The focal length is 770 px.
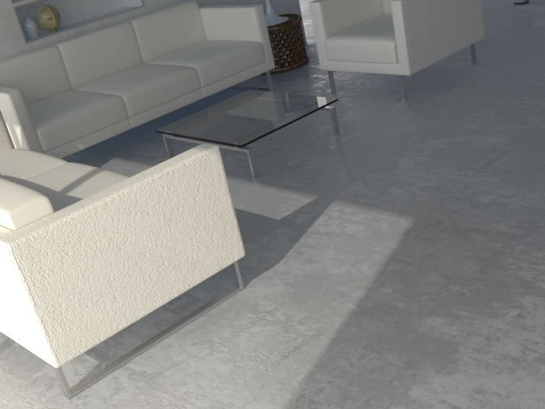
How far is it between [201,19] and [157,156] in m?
1.47

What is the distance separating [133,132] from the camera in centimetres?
522

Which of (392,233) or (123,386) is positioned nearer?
(123,386)

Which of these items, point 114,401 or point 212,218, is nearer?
point 114,401

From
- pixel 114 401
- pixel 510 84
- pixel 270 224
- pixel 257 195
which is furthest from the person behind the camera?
pixel 510 84

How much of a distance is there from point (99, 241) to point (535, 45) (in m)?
3.81

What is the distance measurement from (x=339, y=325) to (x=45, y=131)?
2.47m

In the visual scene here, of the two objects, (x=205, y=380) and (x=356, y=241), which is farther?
(x=356, y=241)

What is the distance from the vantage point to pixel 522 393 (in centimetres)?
206

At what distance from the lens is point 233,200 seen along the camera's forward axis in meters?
3.77

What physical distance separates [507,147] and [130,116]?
2251 millimetres

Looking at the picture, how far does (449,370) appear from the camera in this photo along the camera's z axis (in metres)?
2.21

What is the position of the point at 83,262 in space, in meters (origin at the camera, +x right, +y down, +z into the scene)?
(-0.58, 0.18, 2.38)

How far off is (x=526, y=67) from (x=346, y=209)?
2.08 m

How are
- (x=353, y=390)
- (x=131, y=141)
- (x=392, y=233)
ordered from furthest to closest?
(x=131, y=141)
(x=392, y=233)
(x=353, y=390)

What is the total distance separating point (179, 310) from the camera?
113 inches

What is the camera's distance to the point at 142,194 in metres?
2.49

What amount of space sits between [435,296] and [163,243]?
0.94 meters

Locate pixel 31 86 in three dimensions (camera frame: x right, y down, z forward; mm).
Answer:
(-1497, -727, 4884)

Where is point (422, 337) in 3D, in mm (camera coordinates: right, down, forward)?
(476, 421, 2392)

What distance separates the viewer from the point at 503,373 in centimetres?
215

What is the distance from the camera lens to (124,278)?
2.49 meters

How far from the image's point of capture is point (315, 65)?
5.91 meters
